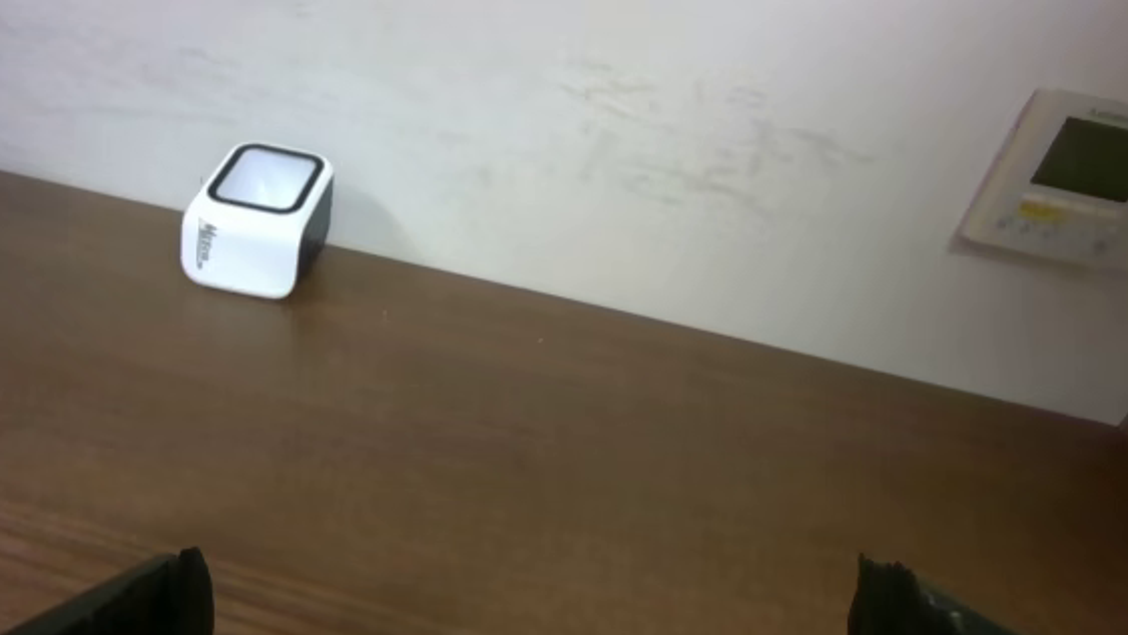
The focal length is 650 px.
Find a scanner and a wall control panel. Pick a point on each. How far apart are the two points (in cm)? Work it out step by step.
Scanner: pixel (257, 221), depth ≈ 49.3 cm
Wall control panel: pixel (1078, 171), depth ≈ 52.5 cm
Offset across the image ≈ 65.7 cm
Depth offset = 52.5 - 49.3 = 3.2 cm
Straight-line distance = √(offset across the image² + depth offset²) = √(65.7² + 3.2²) = 65.8 cm
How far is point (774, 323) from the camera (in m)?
0.625
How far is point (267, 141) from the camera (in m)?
0.597
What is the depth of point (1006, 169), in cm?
53.1
